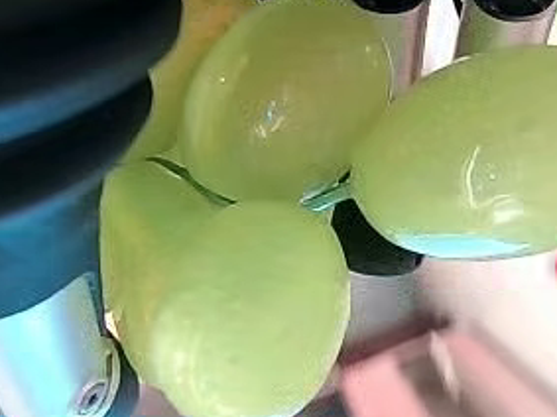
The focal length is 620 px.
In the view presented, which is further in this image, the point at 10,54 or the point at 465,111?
the point at 465,111

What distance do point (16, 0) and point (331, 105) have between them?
6.2 cm

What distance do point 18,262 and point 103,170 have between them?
1.3 cm

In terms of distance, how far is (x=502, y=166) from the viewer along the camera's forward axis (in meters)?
0.086

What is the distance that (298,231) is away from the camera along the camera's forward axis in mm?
98

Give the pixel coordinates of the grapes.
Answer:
(329, 179)

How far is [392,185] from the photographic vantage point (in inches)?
3.78

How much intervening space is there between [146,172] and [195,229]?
0.022 m

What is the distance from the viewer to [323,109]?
0.347 feet

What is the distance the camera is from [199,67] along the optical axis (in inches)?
4.30

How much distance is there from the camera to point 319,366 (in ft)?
0.328

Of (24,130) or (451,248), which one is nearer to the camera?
(24,130)

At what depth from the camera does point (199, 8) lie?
0.364ft

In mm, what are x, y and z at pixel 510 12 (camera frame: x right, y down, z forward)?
(49, -40, 131)

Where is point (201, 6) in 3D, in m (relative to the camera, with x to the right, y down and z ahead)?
(-0.012, -0.033, 0.111)

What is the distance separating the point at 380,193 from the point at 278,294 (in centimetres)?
2.3

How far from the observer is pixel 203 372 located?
8.9 centimetres

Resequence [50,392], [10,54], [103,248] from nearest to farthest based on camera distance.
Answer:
[10,54] < [50,392] < [103,248]
